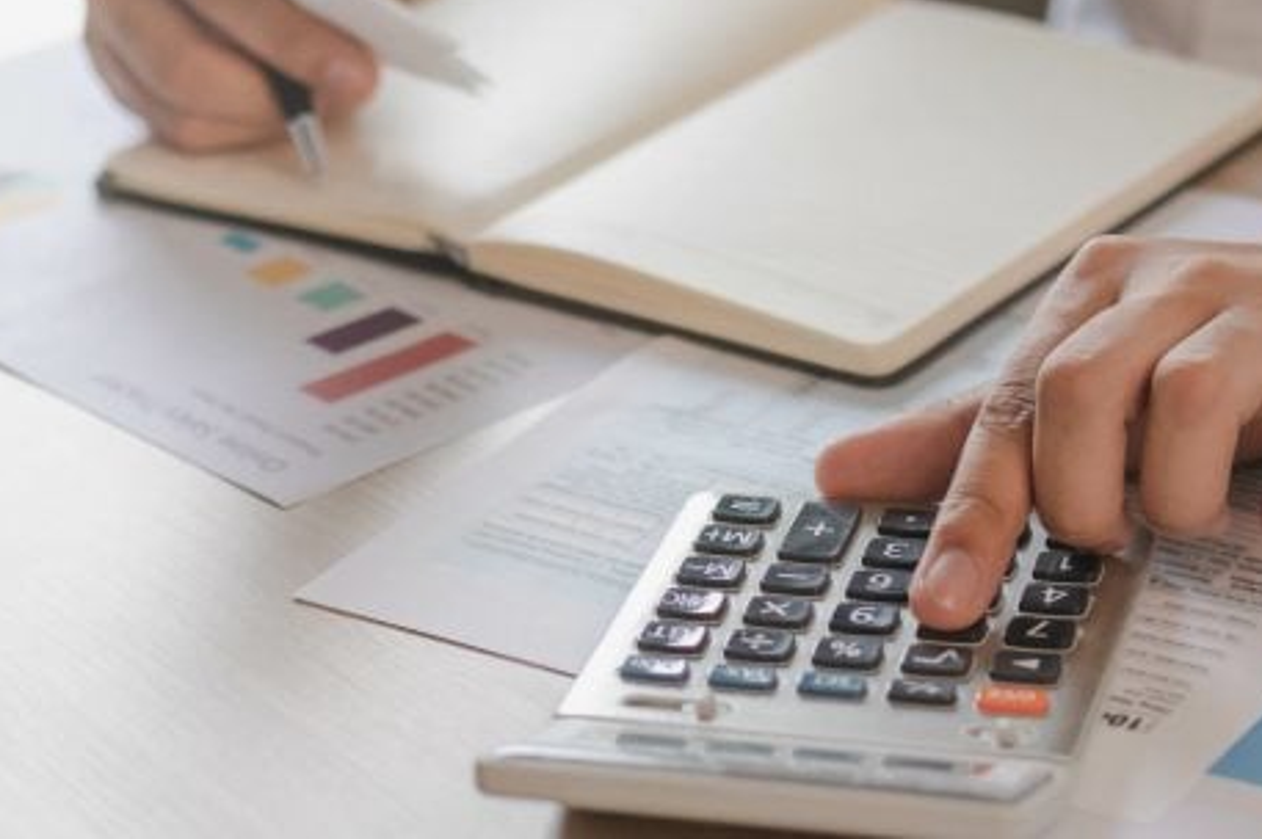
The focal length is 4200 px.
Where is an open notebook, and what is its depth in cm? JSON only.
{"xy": [744, 142], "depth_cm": 109.2}
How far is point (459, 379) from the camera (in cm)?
99.6
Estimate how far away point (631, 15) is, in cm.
118.1
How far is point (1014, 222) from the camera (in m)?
1.03
